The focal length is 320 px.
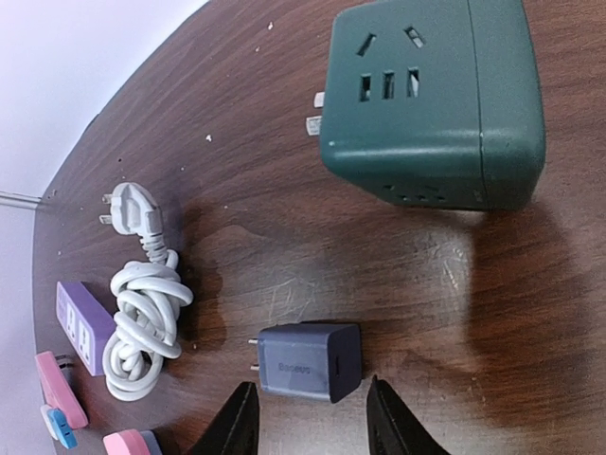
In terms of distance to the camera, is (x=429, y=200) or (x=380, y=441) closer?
(x=380, y=441)

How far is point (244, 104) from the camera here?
187 millimetres

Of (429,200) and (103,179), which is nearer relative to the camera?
(429,200)

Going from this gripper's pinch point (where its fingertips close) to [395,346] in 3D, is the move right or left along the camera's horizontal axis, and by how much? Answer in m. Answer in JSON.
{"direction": "right", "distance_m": 0.034}

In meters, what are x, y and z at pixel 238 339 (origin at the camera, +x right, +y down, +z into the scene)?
(-0.038, 0.063, 0.167)

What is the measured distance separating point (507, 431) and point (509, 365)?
28 millimetres

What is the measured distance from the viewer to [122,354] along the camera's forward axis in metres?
0.173

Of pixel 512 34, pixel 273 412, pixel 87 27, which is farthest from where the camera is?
pixel 87 27

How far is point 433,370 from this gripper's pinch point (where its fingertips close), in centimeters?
5.0

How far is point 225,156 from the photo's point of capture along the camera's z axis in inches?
7.48

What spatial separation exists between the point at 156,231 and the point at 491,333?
19.0 cm

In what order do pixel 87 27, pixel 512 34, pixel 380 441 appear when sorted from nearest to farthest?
pixel 512 34 → pixel 380 441 → pixel 87 27

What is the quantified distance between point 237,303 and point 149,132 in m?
0.188

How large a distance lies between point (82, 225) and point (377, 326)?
1.275 ft

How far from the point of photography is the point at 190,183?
0.682 feet

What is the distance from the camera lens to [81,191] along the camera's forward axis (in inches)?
14.39

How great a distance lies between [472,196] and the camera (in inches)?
3.34

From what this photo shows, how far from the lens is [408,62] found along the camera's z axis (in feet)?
0.225

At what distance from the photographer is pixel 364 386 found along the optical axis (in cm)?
12.4

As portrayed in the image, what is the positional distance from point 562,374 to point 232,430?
11.1 cm

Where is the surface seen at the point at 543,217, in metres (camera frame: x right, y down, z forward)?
(0.085, -0.003, 0.094)

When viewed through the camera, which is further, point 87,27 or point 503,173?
point 87,27

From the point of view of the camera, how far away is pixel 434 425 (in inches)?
4.13

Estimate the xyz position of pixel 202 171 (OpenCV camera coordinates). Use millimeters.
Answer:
(-69, -36, 202)

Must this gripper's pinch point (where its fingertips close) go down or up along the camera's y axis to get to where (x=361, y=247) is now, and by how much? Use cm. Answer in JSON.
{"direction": "up", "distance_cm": 4.5}

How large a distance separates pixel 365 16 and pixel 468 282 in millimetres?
96

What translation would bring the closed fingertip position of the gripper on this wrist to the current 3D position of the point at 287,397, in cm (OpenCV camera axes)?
(-1.2, 3.1, 5.2)
